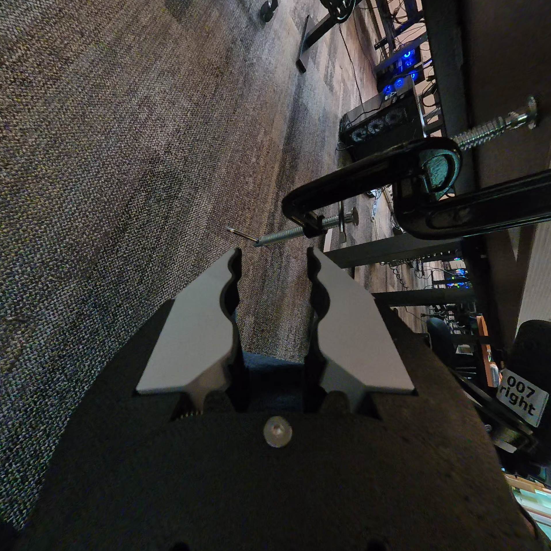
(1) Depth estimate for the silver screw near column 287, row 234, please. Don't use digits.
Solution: Twenty-seven centimetres
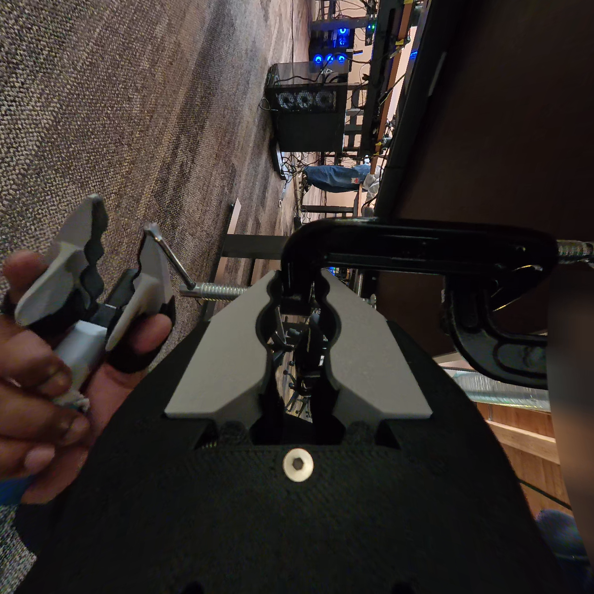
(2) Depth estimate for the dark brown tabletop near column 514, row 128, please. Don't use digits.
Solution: Twenty-two centimetres
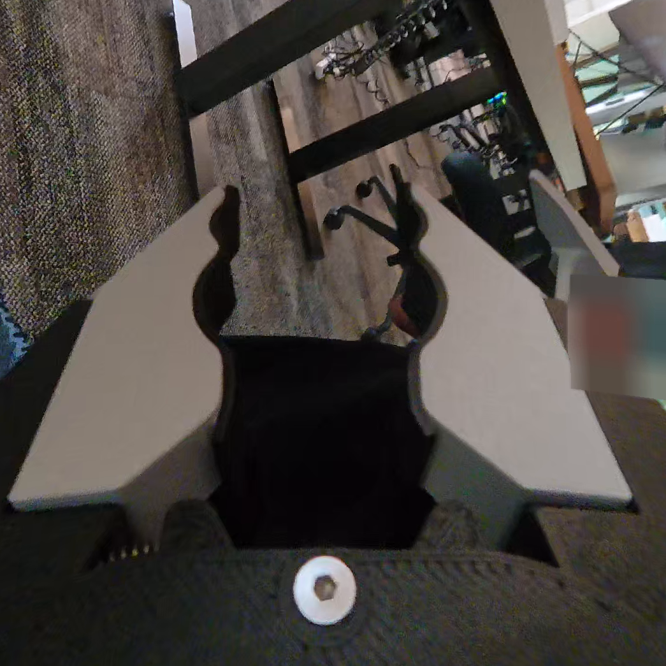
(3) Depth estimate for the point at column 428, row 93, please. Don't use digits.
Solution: One hundred twenty-three centimetres
